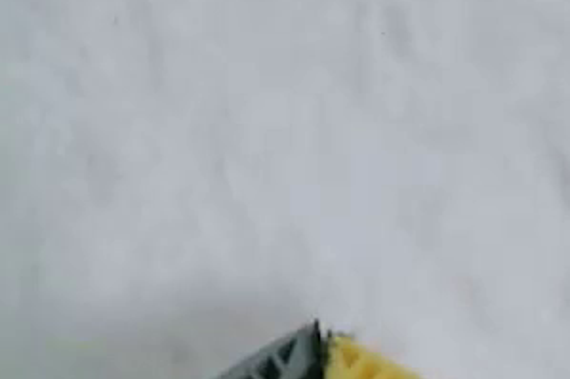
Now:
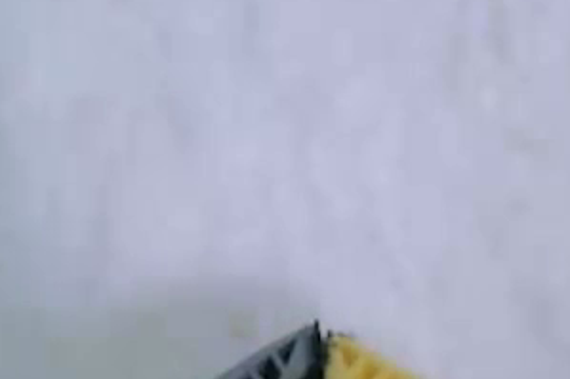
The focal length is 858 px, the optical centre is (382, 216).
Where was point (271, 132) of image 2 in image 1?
[190, 154]
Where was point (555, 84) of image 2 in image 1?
[458, 70]
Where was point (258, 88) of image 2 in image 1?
[172, 113]
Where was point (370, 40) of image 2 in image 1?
[275, 52]
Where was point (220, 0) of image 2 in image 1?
[125, 33]
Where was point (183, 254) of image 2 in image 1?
[120, 283]
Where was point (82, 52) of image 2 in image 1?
[0, 101]
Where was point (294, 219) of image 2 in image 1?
[222, 236]
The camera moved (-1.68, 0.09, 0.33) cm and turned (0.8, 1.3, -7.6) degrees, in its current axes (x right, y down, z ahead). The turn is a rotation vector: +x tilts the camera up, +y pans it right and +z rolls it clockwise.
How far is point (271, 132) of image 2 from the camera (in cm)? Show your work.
Same point in image 1: (190, 154)
Lens distortion: small
Without the rotation = (190, 154) rotated by (-0.8, -1.3, 7.6) degrees = (179, 139)
Shift in x = 179 - 271 = -92 px
Pixels from centre = 179 - 382 = -203 px
Depth = (focal length * move right - pixels from centre * move ahead) / shift = (858 * (-1.68) - (-203) * 0.33) / (-92) = (-1441.44 - (-66.99)) / (-92) = -1374.45 / (-92) = 14.9 cm
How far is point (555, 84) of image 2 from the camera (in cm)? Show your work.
Same point in image 1: (458, 70)
Lens distortion: small
Without the rotation = (458, 70) rotated by (-0.8, -1.3, 7.6) degrees = (456, 93)
Shift in x = 456 - 555 = -99 px
Pixels from centre = 456 - 382 = 74 px
Depth = (focal length * move right - pixels from centre * move ahead) / shift = (858 * (-1.68) - 74 * 0.33) / (-99) = (-1441.44 - 24.42) / (-99) = -1465.86 / (-99) = 14.8 cm
